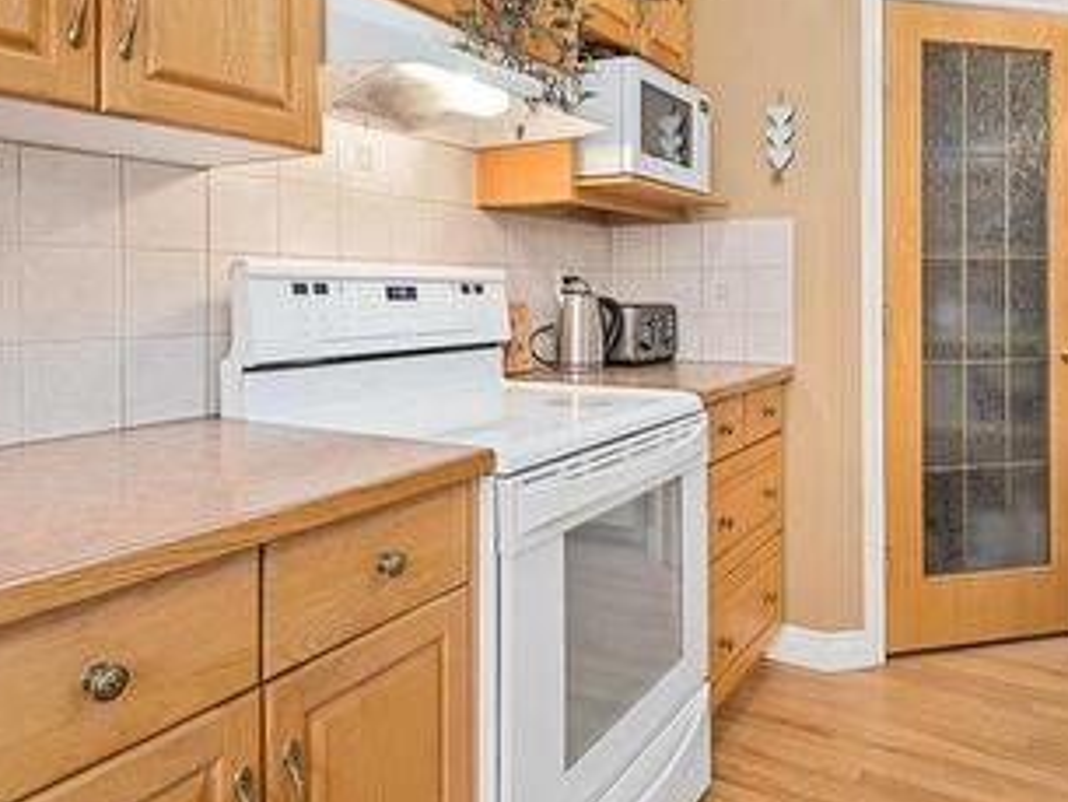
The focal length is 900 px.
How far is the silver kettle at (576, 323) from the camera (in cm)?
257.2
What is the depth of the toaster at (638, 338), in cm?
266.4
